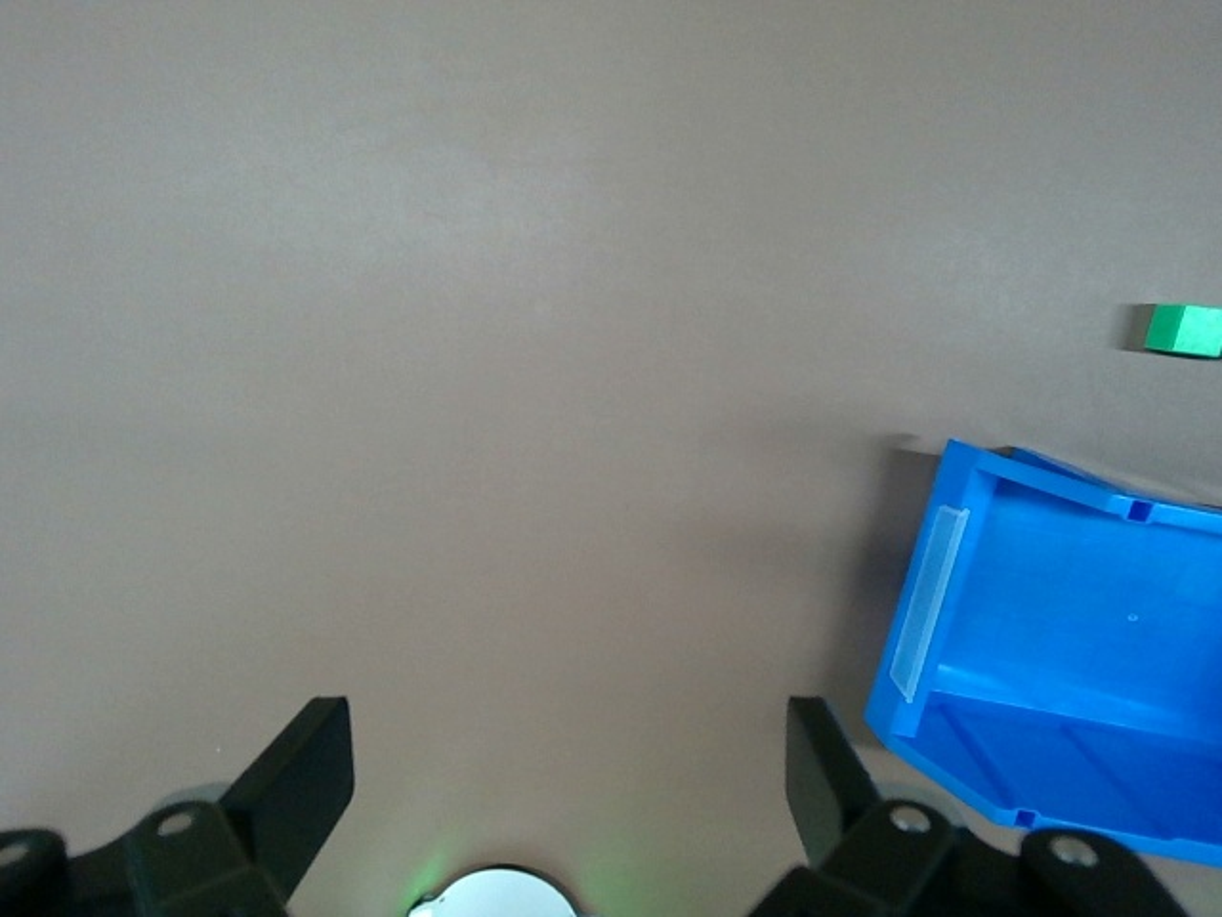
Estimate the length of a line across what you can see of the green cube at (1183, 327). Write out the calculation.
Physical size ≈ 3.6 cm
Endpoints: (1183, 304), (1183, 354)
Size in pixels = 354 - 304 = 50 px
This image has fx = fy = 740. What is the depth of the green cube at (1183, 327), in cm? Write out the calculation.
Distance from the camera = focal length * physical size / size in pixels = 740 * 3.6 / 50 = 53.3 cm
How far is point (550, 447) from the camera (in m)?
0.615
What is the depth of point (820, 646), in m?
0.641
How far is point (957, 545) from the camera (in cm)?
53.7
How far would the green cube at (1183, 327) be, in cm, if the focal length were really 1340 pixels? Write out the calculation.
Distance from the camera = focal length * physical size / size in pixels = 1340 * 3.6 / 50 = 96.5 cm
